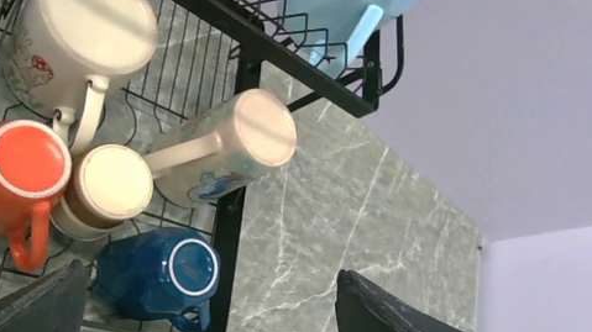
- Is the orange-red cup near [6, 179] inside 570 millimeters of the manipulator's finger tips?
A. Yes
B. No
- A
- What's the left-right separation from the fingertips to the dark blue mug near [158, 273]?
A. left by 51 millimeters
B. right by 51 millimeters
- A
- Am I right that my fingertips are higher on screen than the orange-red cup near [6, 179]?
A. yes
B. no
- B
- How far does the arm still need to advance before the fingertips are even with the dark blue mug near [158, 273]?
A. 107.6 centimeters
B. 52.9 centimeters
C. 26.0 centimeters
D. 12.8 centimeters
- D
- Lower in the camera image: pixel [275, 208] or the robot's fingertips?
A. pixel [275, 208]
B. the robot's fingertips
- B
